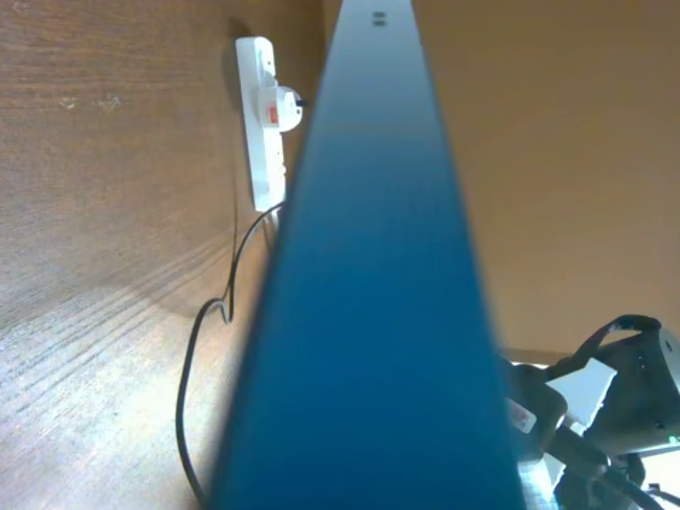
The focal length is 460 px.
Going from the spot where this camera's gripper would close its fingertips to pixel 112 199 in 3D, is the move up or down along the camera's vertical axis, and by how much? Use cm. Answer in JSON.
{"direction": "up", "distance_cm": 7.6}

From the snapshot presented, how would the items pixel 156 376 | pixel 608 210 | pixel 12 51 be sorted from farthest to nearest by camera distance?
pixel 608 210, pixel 156 376, pixel 12 51

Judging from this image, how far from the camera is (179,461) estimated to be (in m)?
0.441

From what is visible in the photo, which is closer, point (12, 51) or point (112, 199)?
point (12, 51)

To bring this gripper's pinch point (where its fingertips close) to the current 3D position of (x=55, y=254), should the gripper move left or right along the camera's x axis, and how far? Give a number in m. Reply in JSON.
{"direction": "left", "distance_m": 0.188}

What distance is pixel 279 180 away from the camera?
606mm

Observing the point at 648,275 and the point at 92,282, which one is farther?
the point at 648,275

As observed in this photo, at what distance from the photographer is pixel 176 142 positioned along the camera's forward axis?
1.409 feet

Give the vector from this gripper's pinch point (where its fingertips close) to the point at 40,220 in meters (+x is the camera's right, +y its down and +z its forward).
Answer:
(-0.190, -0.055, 0.201)

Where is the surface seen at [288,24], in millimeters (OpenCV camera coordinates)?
(-76, -345, 696)

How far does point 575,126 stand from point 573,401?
30.57 inches

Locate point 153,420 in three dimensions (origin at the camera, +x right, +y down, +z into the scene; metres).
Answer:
(-0.158, 0.141, 0.404)

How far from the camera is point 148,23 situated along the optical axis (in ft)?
1.275

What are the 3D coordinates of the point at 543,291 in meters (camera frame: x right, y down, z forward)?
(0.417, 0.074, 0.911)

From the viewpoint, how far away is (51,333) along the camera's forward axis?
305mm

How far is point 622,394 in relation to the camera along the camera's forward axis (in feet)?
0.715

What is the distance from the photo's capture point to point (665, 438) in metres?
0.209

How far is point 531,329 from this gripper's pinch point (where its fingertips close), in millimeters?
944

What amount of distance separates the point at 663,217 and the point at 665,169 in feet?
0.298

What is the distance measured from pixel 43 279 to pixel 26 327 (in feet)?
0.100

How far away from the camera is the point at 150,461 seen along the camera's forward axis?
40.0cm

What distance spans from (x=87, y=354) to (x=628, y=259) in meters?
0.905

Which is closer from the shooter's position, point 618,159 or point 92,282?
point 92,282

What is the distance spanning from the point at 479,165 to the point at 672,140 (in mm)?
341

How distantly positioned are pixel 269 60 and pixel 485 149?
46.7 centimetres

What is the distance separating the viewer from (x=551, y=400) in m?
0.164

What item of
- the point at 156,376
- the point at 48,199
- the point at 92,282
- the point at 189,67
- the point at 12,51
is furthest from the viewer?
the point at 189,67
